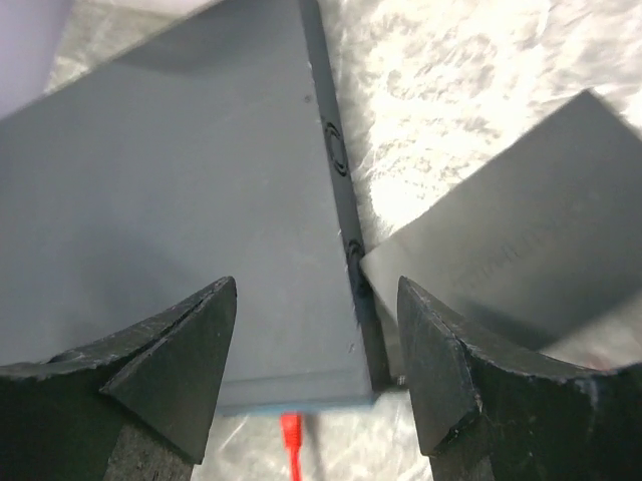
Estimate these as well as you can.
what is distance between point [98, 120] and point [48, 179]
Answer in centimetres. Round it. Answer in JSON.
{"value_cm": 8}
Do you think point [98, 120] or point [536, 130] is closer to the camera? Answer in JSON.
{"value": "point [536, 130]"}
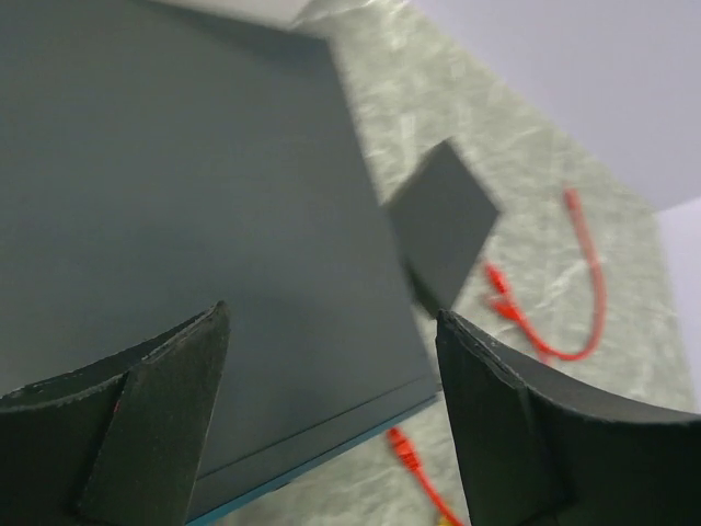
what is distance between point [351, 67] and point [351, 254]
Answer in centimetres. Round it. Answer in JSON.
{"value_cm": 22}
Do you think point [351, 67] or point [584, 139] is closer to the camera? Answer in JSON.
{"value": "point [351, 67]"}
